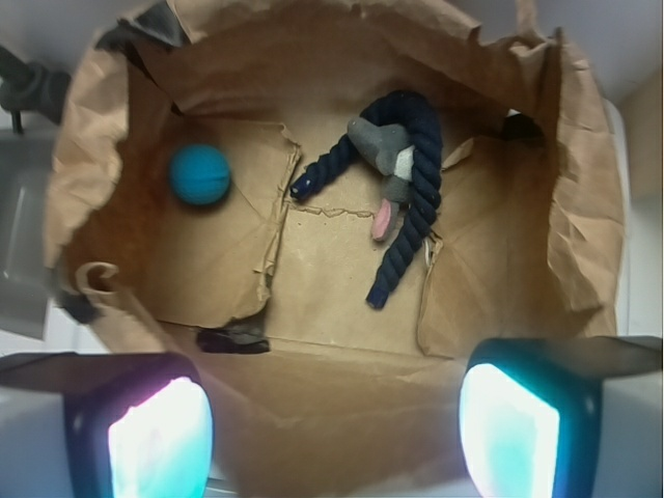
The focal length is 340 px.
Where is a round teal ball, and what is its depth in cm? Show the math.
Position in the image: (199, 168)
Opposite edges: (200, 144), (200, 204)
Apparent size = 204 - 144 = 60 px
Real size ≈ 3.9 cm
Depth = focal length * real size / apparent size = 340 * 3.9 / 60 = 22.1 cm
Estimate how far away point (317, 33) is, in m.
0.195
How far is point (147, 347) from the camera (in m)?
0.115
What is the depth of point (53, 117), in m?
0.283
